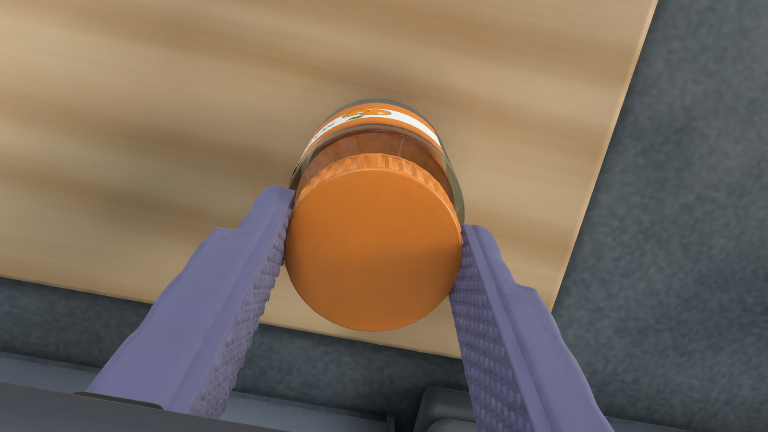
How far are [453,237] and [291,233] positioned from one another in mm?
51

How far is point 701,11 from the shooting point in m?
0.318

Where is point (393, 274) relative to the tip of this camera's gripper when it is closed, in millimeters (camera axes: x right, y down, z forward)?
(7, 11, -15)

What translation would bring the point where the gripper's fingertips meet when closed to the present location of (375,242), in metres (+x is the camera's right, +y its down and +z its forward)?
(0.001, 0.001, -0.018)

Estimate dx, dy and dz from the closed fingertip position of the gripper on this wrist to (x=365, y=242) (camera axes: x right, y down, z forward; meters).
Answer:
(-0.002, 0.001, -0.018)

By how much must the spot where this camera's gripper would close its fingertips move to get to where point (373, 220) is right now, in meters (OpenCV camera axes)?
(0.000, -0.006, -0.021)

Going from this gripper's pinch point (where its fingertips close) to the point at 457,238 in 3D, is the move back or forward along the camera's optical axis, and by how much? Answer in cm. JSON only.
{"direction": "back", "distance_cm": 1.9}

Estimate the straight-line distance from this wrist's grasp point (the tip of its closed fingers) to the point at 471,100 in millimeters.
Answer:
138

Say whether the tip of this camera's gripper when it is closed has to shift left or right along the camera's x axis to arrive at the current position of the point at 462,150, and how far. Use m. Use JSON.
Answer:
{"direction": "right", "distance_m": 0.047}

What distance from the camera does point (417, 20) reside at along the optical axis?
0.303 metres

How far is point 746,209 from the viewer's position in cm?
35.6

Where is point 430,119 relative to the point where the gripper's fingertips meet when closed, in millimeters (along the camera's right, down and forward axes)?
(29, -59, 112)

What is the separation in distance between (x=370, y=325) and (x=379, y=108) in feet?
0.314

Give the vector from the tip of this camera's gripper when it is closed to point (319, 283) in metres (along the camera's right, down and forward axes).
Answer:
(-0.017, 0.014, -0.014)

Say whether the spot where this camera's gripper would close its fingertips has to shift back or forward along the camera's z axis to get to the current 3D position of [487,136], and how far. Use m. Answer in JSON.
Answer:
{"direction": "forward", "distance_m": 0.115}

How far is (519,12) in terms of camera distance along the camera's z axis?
301mm

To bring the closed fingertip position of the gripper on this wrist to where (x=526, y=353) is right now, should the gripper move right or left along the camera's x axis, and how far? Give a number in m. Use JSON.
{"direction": "right", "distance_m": 0.034}

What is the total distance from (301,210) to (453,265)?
0.052 meters

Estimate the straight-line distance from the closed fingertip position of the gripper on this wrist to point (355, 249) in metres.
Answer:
0.019

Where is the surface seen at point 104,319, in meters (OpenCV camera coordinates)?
(-0.178, 0.066, 0.380)
